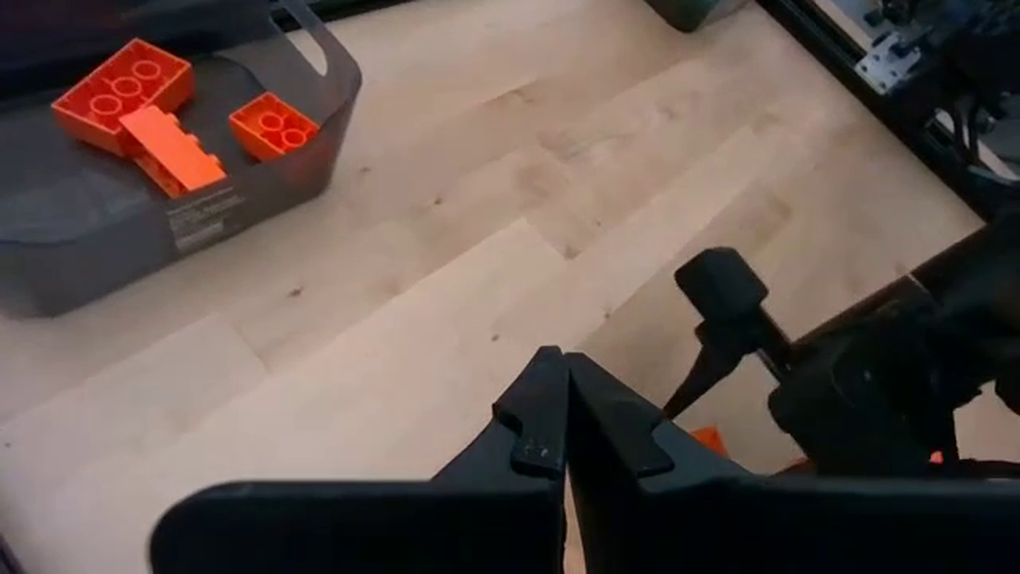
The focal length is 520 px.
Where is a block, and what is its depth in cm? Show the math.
Pixel: (144, 78)
Edge pixels: (80, 139), (170, 54)
Span in the image = sqrt((170 - 80)**2 + (139 - 54)**2) = 124 px
Real span ~ 6.8 cm
Depth = focal length * real span / span in the image = 520 * 6.8 / 124 = 28.5 cm
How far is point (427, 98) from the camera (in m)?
0.391
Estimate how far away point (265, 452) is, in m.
0.251
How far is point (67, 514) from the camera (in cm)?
21.5
